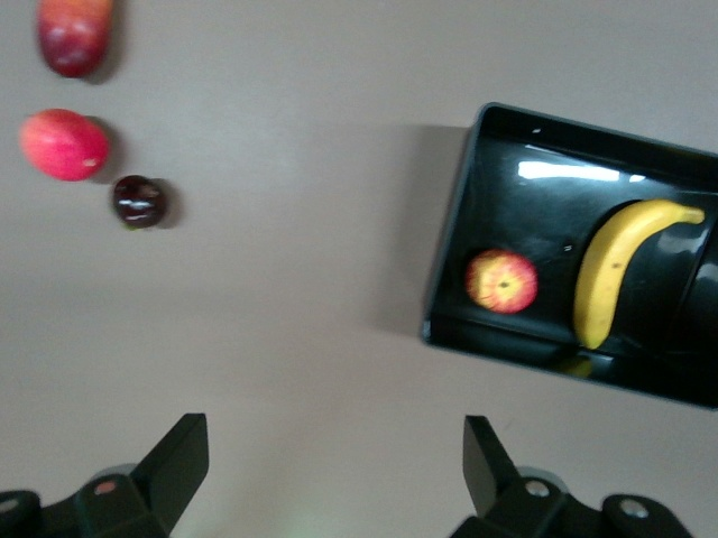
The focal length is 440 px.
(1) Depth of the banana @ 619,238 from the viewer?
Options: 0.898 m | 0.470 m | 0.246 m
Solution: 0.470 m
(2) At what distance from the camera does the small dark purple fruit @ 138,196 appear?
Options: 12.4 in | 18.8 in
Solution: 18.8 in
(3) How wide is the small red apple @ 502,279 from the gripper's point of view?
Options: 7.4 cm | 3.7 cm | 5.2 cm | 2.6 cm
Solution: 7.4 cm
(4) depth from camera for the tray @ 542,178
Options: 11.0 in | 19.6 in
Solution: 19.6 in
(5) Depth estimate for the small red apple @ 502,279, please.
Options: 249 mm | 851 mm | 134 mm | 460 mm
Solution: 460 mm
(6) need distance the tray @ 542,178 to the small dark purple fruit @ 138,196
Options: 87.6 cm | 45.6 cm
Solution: 45.6 cm
